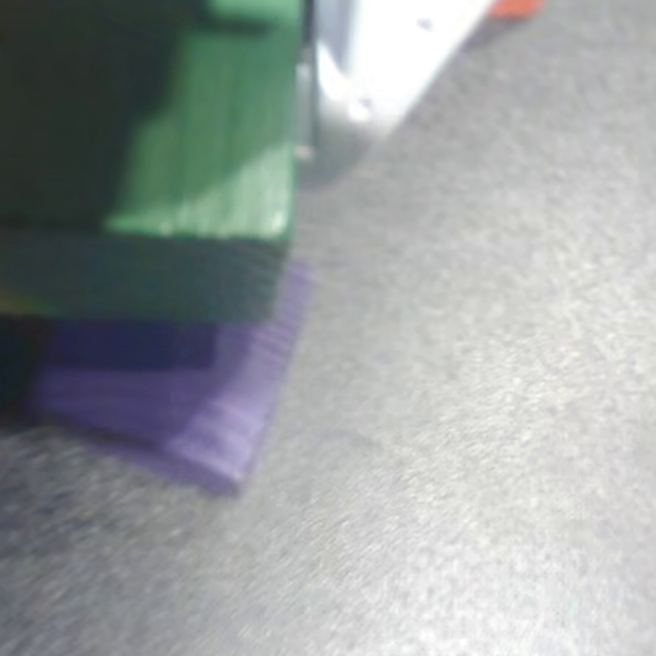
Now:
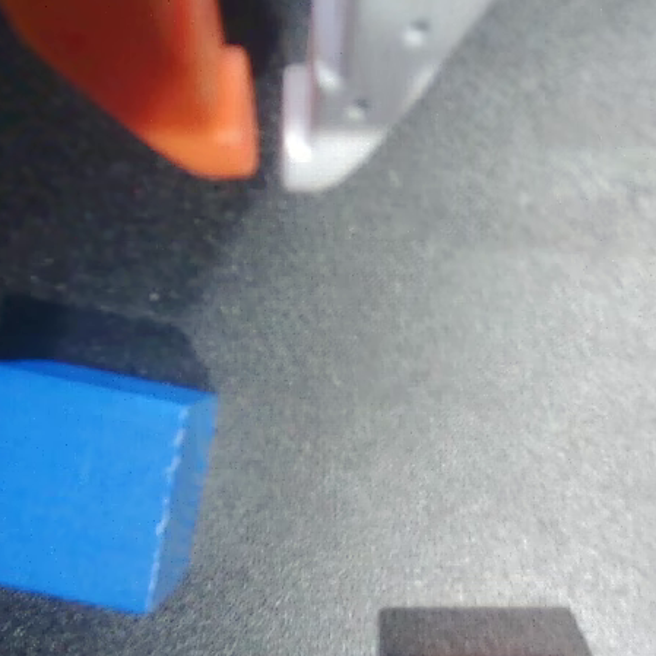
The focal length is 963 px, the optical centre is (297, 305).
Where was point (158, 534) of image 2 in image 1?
moved
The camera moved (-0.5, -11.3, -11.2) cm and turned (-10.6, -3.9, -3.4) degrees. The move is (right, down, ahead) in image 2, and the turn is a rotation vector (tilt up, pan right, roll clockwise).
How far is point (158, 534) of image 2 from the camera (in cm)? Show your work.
In image 1: it moved, so can't triangulate
Estimated depth ≈ 8.2 cm
